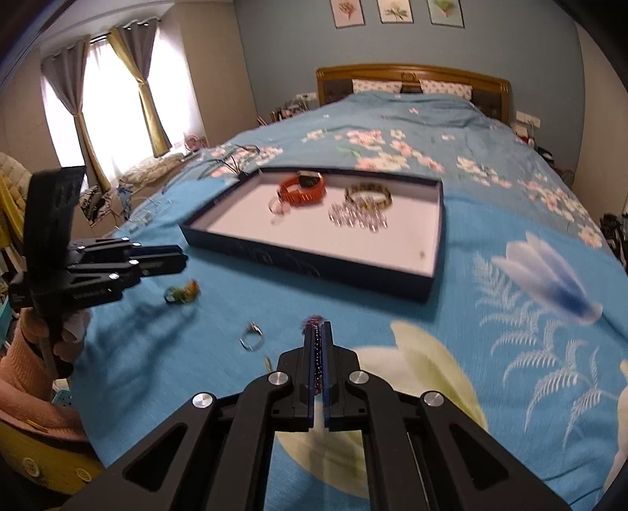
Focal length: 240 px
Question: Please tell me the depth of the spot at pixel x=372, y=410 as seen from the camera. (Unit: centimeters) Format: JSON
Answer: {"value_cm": 6.2}

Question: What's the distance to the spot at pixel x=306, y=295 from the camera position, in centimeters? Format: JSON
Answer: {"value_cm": 20.4}

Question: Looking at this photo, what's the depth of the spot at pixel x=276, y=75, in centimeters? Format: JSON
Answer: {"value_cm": 200.5}

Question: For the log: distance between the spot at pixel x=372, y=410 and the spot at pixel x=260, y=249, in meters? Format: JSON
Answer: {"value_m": 0.186}

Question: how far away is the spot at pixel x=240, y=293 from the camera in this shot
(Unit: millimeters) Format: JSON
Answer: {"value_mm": 216}

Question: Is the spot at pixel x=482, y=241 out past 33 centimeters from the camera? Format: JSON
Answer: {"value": false}

